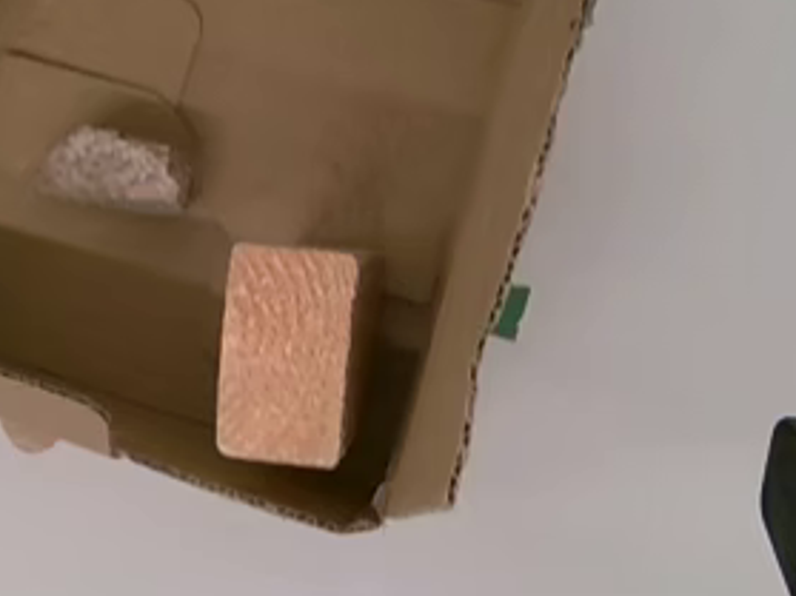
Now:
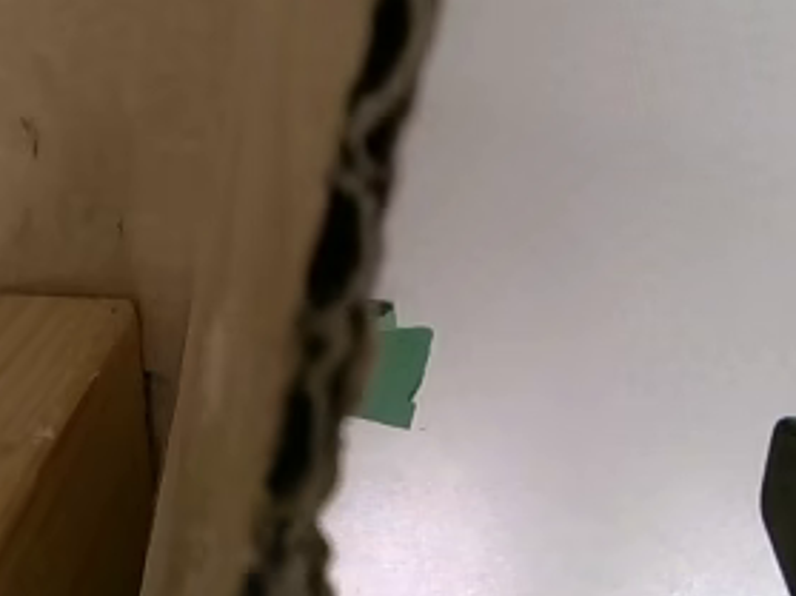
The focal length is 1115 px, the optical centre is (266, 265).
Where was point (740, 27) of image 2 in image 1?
[682, 144]
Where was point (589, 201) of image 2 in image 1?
[611, 221]
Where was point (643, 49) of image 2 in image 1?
[638, 151]
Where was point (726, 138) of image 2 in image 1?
[676, 194]
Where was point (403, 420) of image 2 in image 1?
[512, 333]
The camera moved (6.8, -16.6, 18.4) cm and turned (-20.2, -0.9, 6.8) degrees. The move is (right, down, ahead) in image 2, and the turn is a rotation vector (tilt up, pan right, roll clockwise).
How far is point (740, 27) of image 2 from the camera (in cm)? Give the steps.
In image 1: (682, 144)
Lens distortion: small
Corrected for the turn = (682, 144) rotated by (20.2, 0.9, -6.8) degrees = (708, -349)
Disparity in y = -349 - 27 = -376 px
Pixels from centre = -349 - 265 = -614 px
Depth = (focal length · move down - pixels from centre · move ahead) / disparity = (1115 · (-16.6) - (-614) · 18.4) / (-376) = (-18509 - (-11297.6)) / (-376) = -7211.4 / (-376) = 19.2 cm
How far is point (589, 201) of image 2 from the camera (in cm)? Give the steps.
In image 1: (611, 221)
Lens distortion: small
Corrected for the turn = (611, 221) rotated by (20.2, 0.9, -6.8) degrees = (629, -244)
Disparity in y = -244 - 201 = -445 px
Pixels from centre = -244 - 265 = -509 px
Depth = (focal length · move down - pixels from centre · move ahead) / disparity = (1115 · (-16.6) - (-509) · 18.4) / (-445) = (-18509 - (-9365.6)) / (-445) = -9143.4 / (-445) = 20.5 cm
